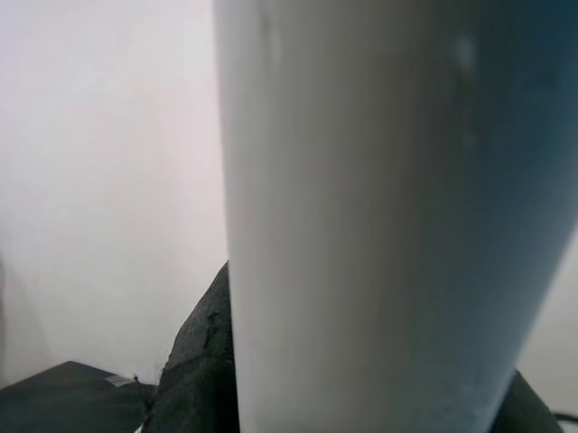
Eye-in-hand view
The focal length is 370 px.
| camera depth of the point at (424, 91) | 4.6 centimeters. |
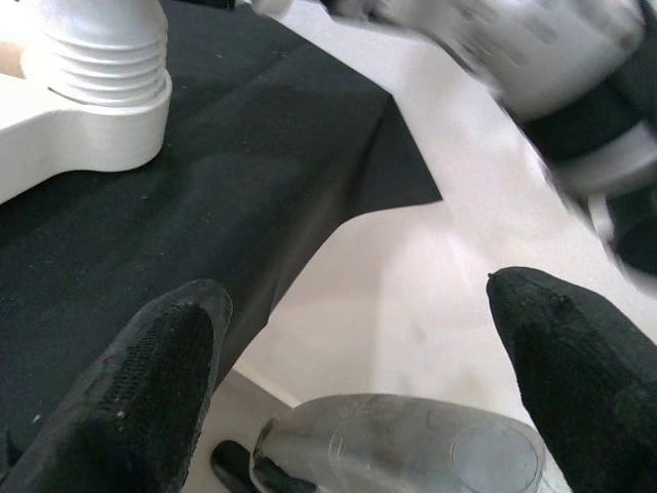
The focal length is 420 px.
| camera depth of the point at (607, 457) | 6.3 centimeters. |
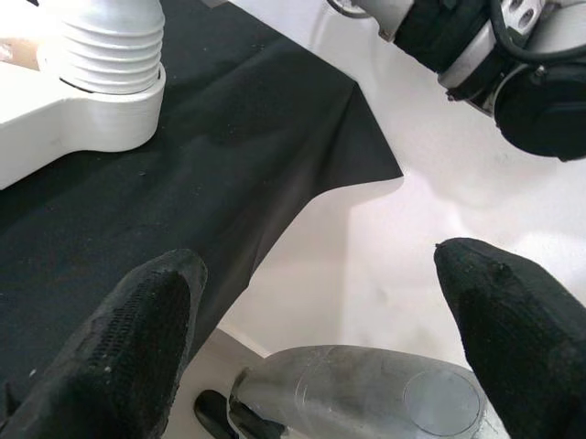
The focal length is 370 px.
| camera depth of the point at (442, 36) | 21.5 centimeters. |
